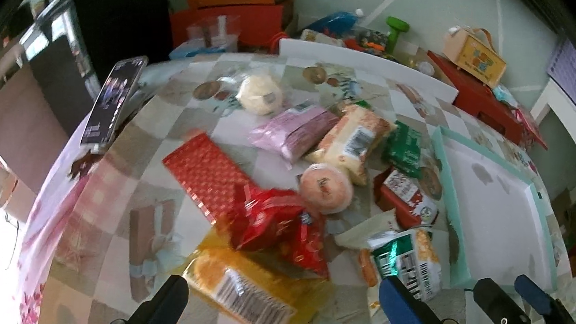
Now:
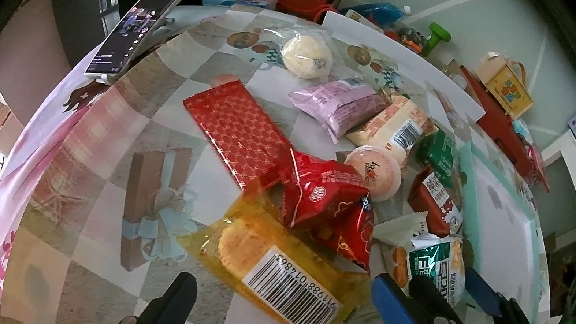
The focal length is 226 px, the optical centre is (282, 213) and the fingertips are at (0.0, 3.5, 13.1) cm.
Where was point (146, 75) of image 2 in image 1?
[128, 144]
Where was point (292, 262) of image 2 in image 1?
[244, 277]
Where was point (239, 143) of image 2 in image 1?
[209, 188]
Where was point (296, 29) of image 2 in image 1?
[247, 70]
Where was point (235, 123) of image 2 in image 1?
[203, 172]
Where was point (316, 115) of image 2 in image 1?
[270, 148]
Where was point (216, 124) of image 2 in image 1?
[189, 176]
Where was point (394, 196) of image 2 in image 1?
[358, 202]
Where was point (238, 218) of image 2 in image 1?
[205, 249]
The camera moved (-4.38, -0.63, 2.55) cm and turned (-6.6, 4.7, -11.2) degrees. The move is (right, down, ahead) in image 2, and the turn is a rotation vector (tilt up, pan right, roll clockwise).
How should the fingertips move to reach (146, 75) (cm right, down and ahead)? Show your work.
Match in image 1: (128, 144)
Lens distortion: significant, but it mostly cancels in the depth
With the camera's turn undone = (128, 144) rotated by (6.6, -4.7, 11.2) degrees = (111, 75)
Parallax in x = 111 - 146 = -35 px
Pixels from centre = 111 - 282 = -171 px
Depth = (focal length × move right - pixels from centre × move ahead) / parallax = (226 × (-4.38) - (-171) × 2.55) / (-35) = (-989.88 - (-436.05)) / (-35) = -553.83 / (-35) = 15.8 cm
Right of the camera ≈ -13.2 cm
Down from the camera ≈ -13.3 cm
From the fingertips = (right, down, depth) - fingertips = (-13.2, -13.3, 15.8) - (0.0, 3.5, 13.1) = (-13.2, -16.8, 2.7) cm
Would closing now pinch that exact spot? no
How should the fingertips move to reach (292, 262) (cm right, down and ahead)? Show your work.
Match in image 1: (244, 277)
Lens distortion: small
With the camera's turn undone = (244, 277) rotated by (6.6, -4.7, 11.2) degrees = (217, 240)
Parallax in x = 217 - 292 = -75 px
Pixels from centre = 217 - 282 = -65 px
Depth = (focal length × move right - pixels from centre × move ahead) / parallax = (226 × (-4.38) - (-65) × 2.55) / (-75) = (-989.88 - (-165.75)) / (-75) = -824.13 / (-75) = 11.0 cm
Right of the camera = (x - centre x) × depth / focal length = (292 - 282) × 11.0 / 226 = 0.5 cm
Down from the camera = (y - centre y) × depth / focal length = (262 - 213) × 11.0 / 226 = 2.4 cm
From the fingertips = (right, down, depth) - fingertips = (0.5, 2.4, 11.0) - (0.0, 3.5, 13.1) = (0.5, -1.1, -2.1) cm
Would closing now pinch that exact spot? maybe
